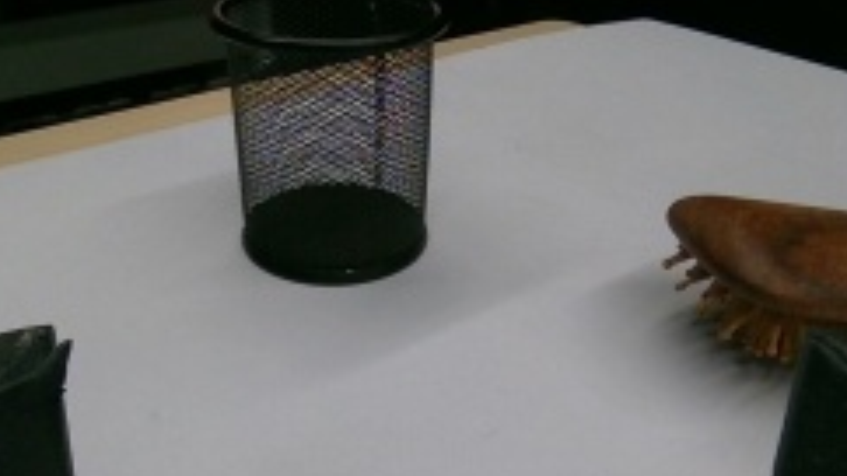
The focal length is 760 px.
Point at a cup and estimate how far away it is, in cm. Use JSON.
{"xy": [320, 243], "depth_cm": 30.6}
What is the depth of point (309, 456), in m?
0.239
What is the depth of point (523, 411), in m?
0.257
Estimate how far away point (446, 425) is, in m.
0.251
